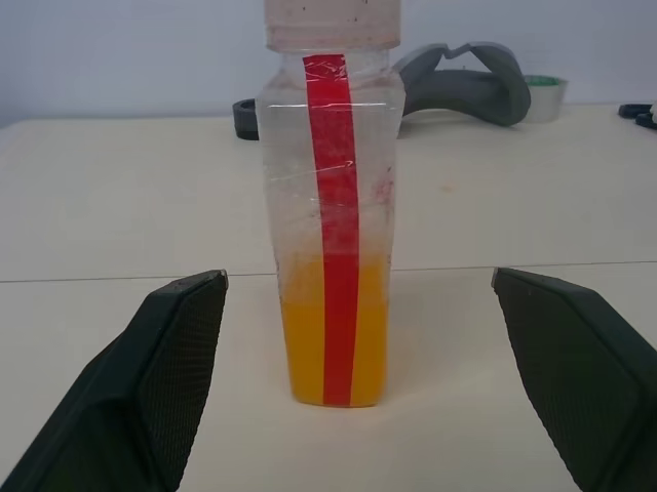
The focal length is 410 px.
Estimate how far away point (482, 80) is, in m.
0.472
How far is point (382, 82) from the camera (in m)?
0.115
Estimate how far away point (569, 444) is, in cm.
7.4
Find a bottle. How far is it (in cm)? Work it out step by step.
Location: (330, 206)
Opposite edges: (266, 203), (394, 203)
Apparent size = 394 - 266 = 128 px
Actual size ≈ 4.1 cm
Distance = focal length · actual size / apparent size = 410 · 4.1 / 128 = 13.1 cm
